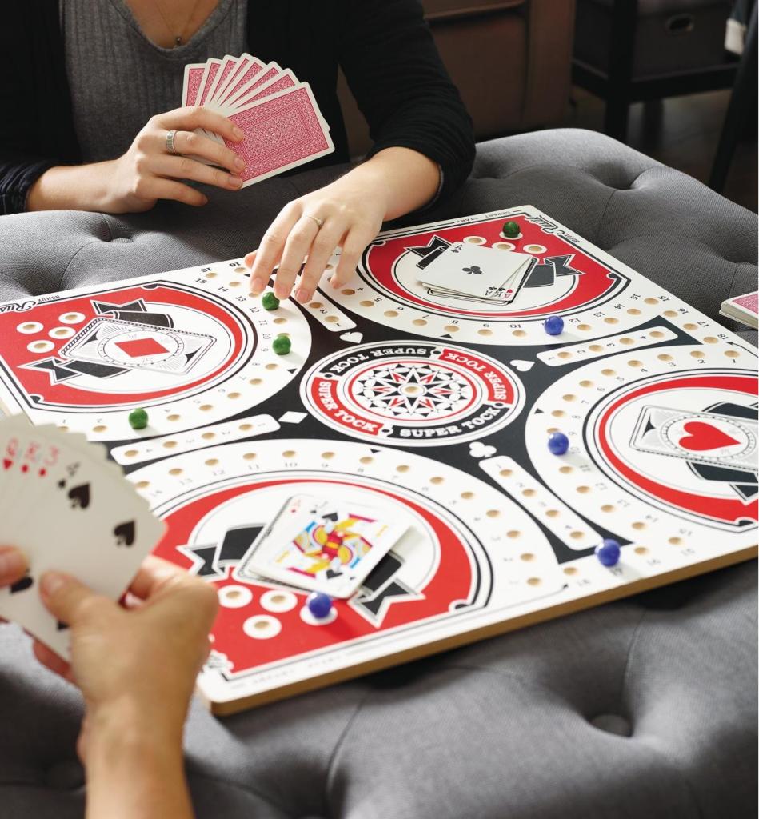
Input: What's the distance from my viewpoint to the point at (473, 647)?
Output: 85.7 cm
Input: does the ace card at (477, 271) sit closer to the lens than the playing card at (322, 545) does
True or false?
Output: false
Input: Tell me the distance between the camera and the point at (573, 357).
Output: 102.9 cm
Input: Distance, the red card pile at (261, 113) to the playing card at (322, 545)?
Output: 47.1 cm
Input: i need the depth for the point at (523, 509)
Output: 90.0 cm
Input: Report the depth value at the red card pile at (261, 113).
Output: 122.8 cm
